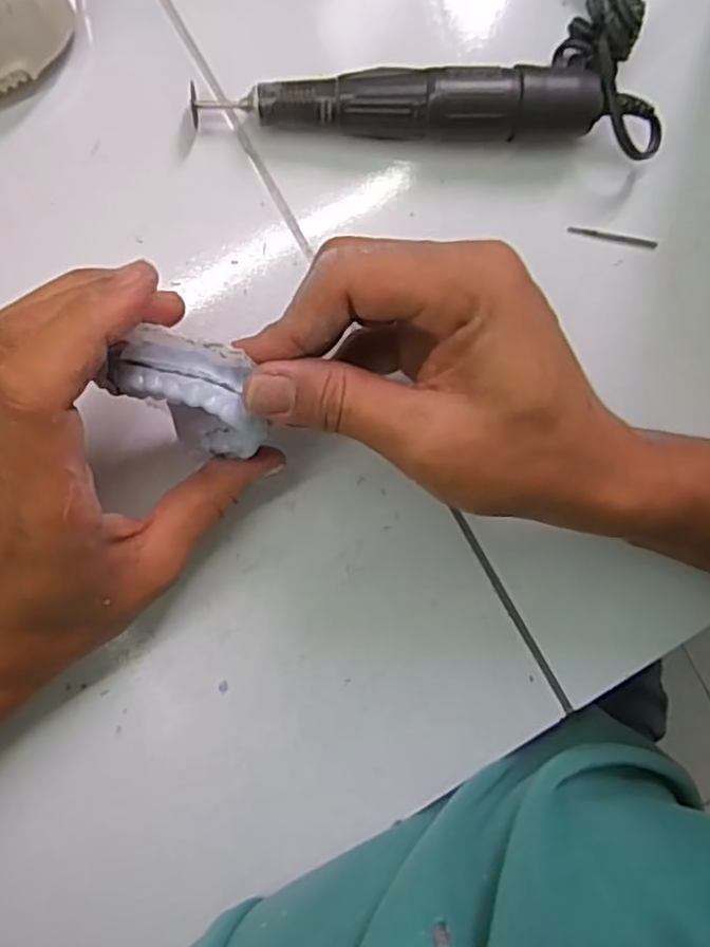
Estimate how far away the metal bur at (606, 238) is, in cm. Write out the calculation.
Endpoints: (566, 229), (658, 246)
Actual span ≈ 4.3 cm
Span in pixels = √((658 − 566)² + (246 − 229)²) = 94 px
Focal length ≈ 690 px
Distance from the camera = focal length × actual span ÷ span in pixels = 690 × 4.3 ÷ 94 = 31.6 cm
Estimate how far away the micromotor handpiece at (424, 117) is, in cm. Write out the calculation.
Endpoints: (190, 82), (658, 117)
Actual span ≈ 20.0 cm
Span in pixels = √((658 − 190)² + (117 − 82)²) = 469 px
Distance from the camera = focal length × actual span ÷ span in pixels = 690 × 20.0 ÷ 469 = 29.4 cm
